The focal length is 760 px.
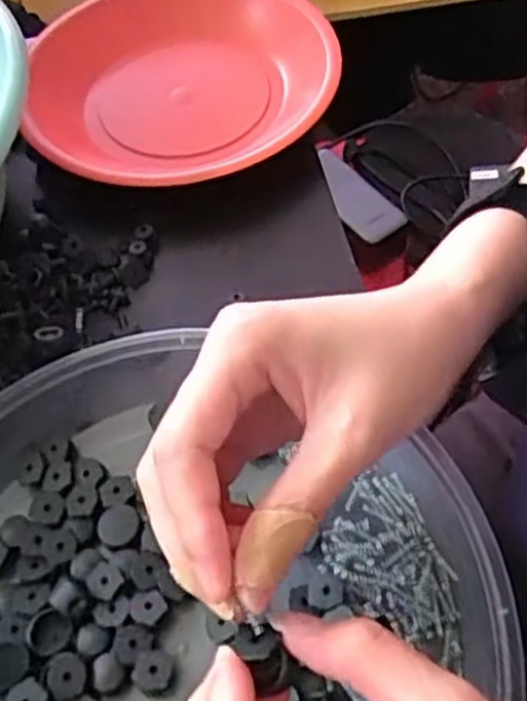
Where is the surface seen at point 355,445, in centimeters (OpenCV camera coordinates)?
(2.8, 2.8, 23.1)

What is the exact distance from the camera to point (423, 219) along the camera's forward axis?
721 millimetres

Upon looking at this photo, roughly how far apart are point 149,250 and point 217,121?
109mm

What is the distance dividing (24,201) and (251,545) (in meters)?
0.285

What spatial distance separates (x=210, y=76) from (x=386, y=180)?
32.9cm

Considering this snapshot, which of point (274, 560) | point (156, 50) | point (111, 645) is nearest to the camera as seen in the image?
point (274, 560)

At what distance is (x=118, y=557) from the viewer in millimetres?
318

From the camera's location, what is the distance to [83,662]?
29.8 centimetres

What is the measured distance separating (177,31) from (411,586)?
0.383m

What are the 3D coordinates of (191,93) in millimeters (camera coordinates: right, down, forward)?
(-47, -165, 476)

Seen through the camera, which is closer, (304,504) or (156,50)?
(304,504)

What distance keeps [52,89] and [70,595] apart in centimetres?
31.2

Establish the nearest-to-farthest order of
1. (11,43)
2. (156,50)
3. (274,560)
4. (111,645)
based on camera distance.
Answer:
1. (274,560)
2. (111,645)
3. (11,43)
4. (156,50)

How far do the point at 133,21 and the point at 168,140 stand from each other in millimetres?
109

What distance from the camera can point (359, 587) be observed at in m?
0.303

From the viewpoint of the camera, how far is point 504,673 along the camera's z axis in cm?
26.2

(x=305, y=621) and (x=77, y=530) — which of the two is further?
(x=77, y=530)

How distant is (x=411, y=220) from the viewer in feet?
2.350

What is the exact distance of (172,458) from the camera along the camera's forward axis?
22.1cm

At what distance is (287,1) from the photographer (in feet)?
1.566

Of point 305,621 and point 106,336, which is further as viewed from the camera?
point 106,336

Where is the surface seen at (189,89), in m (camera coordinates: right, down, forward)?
(-0.048, -0.168, 0.477)

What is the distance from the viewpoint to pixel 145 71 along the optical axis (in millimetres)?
490
